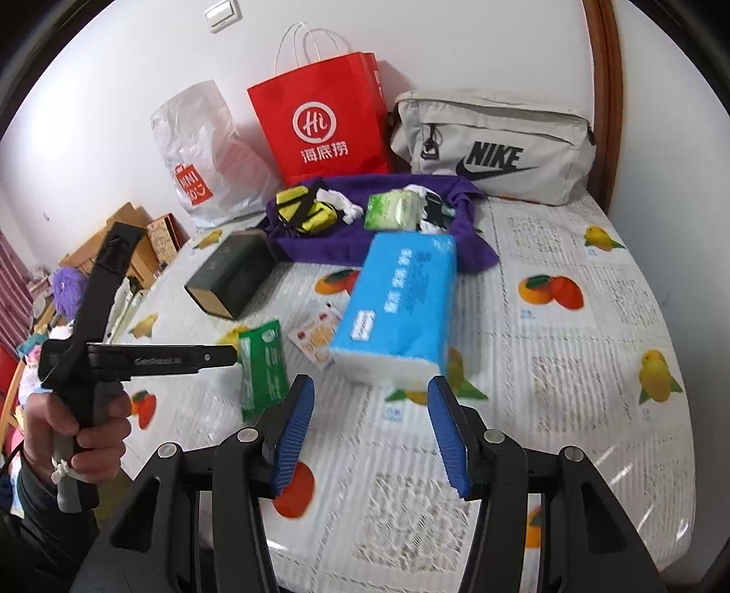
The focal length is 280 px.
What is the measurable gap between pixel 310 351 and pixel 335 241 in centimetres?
14.5

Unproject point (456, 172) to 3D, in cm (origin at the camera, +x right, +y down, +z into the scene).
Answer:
(14.5, -23.3, 41.9)

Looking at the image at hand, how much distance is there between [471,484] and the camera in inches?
2.43

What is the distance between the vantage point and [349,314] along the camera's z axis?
23.7 cm

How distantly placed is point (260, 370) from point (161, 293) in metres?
0.366

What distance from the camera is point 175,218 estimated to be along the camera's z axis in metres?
0.780

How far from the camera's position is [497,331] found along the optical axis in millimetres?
259

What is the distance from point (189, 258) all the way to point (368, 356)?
0.520 metres

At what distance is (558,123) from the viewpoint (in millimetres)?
305

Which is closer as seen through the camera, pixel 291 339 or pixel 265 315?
pixel 291 339

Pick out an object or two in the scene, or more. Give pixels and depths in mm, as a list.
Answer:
- fruit-print bed [570, 319]: 245 mm
- purple cloth [335, 247]: 356 mm
- blue tissue pack [399, 300]: 231 mm

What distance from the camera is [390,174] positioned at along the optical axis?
0.464 m

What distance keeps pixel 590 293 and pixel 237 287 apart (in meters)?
0.442

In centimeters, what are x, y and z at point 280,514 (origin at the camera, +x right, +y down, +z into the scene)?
(-7.6, 17.0, 18.1)

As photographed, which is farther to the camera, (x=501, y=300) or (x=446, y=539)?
(x=501, y=300)

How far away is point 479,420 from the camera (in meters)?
0.085

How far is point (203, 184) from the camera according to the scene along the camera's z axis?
1.507 ft

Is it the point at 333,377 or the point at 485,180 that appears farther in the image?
the point at 485,180
